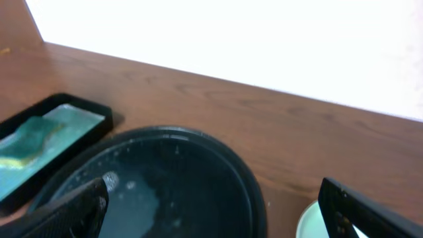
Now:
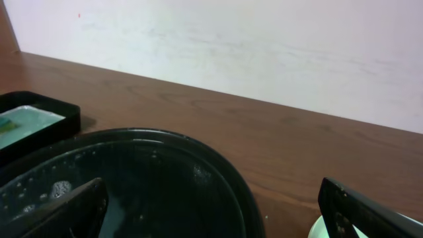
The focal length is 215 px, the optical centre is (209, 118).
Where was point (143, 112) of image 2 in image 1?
[163, 107]
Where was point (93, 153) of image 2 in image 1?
[127, 149]
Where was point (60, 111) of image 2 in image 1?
[94, 110]
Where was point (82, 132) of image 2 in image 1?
[116, 130]
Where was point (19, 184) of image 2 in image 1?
[77, 178]
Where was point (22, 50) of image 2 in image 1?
[45, 40]
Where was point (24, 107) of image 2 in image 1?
[64, 106]
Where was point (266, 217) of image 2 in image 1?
[268, 204]
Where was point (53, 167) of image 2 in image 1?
[99, 163]
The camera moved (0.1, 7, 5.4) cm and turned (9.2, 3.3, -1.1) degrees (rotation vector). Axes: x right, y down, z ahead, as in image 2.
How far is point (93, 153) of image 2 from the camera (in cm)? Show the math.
Match in image 1: (127, 149)
Lens distortion: small
With the camera's turn undone = (127, 149) rotated by (-9.2, -3.3, 1.1) degrees = (108, 185)
Disparity in y = 185 - 153 = 32 px
Pixels from centre = 185 - 118 = 67 px
Depth = (focal length × move down - pixels from centre × move ahead) / disparity = (215 × 7 - 67 × 5.4) / 32 = (1505 - 361.8) / 32 = 1143.2 / 32 = 35.7 cm
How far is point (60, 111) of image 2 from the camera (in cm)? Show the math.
Match in image 1: (94, 110)
Lens distortion: small
With the camera's turn undone = (94, 110) rotated by (-9.2, -3.3, 1.1) degrees = (77, 143)
Disparity in y = 143 - 111 = 32 px
Pixels from centre = 143 - 118 = 25 px
Depth = (focal length × move down - pixels from centre × move ahead) / disparity = (215 × 7 - 25 × 5.4) / 32 = (1505 - 135) / 32 = 1370 / 32 = 42.8 cm
